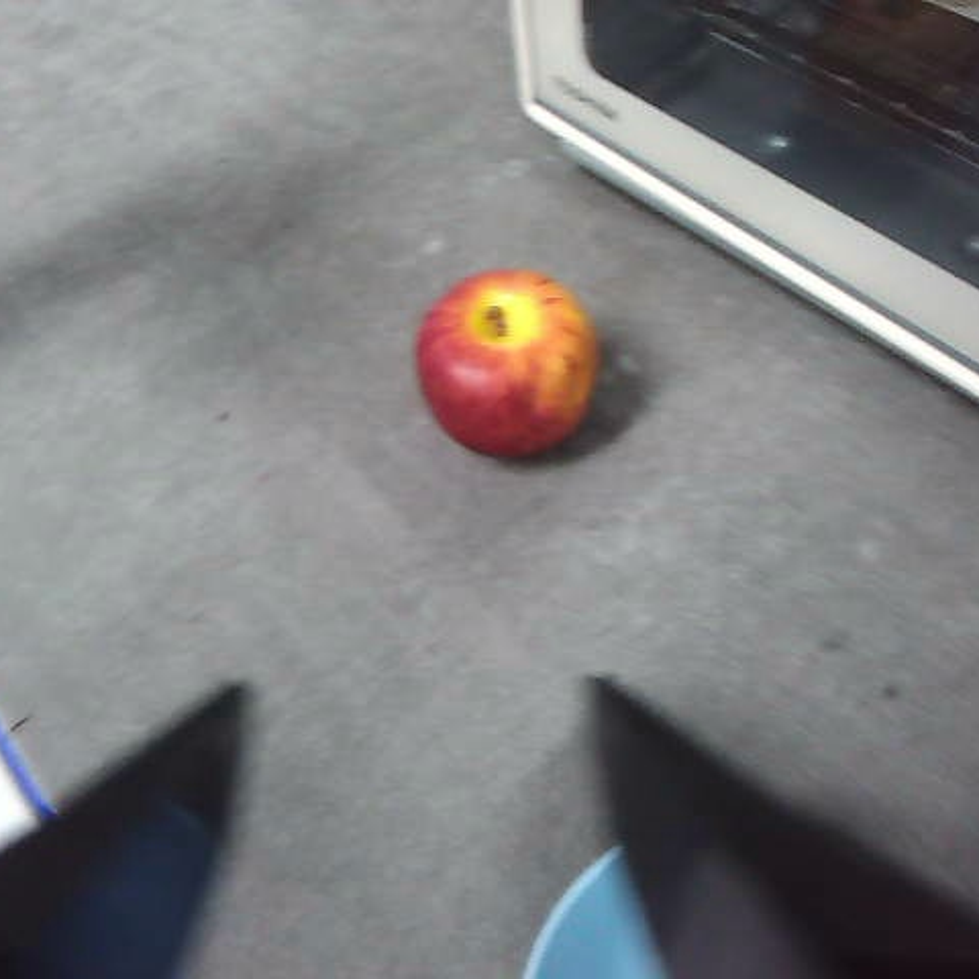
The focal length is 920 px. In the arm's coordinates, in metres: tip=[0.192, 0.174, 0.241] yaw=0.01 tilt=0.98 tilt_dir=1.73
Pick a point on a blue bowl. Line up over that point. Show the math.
Blue bowl: pixel (596, 937)
Where the gripper would land: (539, 914)
Offset right in the picture: about 0.014 m
Offset up in the picture: about -0.003 m
Picture right, in the arm's axes = (cos(yaw), sin(yaw)) = (cos(0.01), sin(0.01)) = (1.000, 0.010)
Picture up, in the arm's axes = (-sin(yaw), cos(yaw)) = (-0.010, 1.000)
Move = offset right * picture right + offset up * picture up = 0.014 * (1.000, 0.010) + (-0.003) * (-0.010, 1.000) = (0.014, -0.003) m
New position = tip + move = (0.192, 0.174) + (0.014, -0.003) = (0.206, 0.171) m
Length of the move = sqrt(0.014^2 + (-0.003)^2) = 0.014 m
Lined up to begin with (within 0.02 m)? 0.014 < 0.02, so yes
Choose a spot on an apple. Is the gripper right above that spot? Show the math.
Apple: pixel (506, 341)
Where the gripper would land: (539, 914)
Offset right in the picture: about 0.003 m
Offset up in the picture: about 0.198 m
Picture right, in the arm's axes = (cos(yaw), sin(yaw)) = (cos(0.01), sin(0.01)) = (1.000, 0.010)
Picture up, in the arm's axes = (-sin(yaw), cos(yaw)) = (-0.010, 1.000)
Move = offset right * picture right + offset up * picture up = 0.003 * (1.000, 0.010) + 0.198 * (-0.010, 1.000) = (0.001, 0.198) m
New position = tip + move = (0.192, 0.174) + (0.001, 0.198) = (0.193, 0.372) m
Length of the move = sqrt(0.001^2 + 0.198^2) = 0.198 m
Lined up (within 0.02 m)? 0.198 >= 0.02, so no
